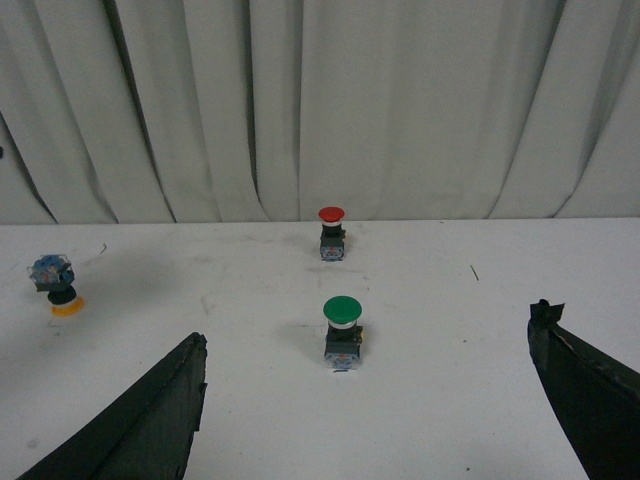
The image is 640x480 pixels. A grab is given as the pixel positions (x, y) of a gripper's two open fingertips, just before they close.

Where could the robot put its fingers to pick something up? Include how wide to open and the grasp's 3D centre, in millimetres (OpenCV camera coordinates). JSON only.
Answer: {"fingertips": [[34, 302], [79, 264]], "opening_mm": 79, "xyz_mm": [-334, 48, 503]}

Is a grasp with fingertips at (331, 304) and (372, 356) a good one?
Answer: Yes

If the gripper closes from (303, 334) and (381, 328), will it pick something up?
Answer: Yes

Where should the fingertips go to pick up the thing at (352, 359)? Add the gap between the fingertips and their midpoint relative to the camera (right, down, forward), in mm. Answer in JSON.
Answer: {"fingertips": [[314, 327], [371, 333]], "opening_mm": 59, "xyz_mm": [23, 88, 408]}

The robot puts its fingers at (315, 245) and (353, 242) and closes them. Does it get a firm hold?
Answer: No

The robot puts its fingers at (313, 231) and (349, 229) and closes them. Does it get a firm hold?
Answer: Yes

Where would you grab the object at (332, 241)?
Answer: [[312, 230], [351, 230]]

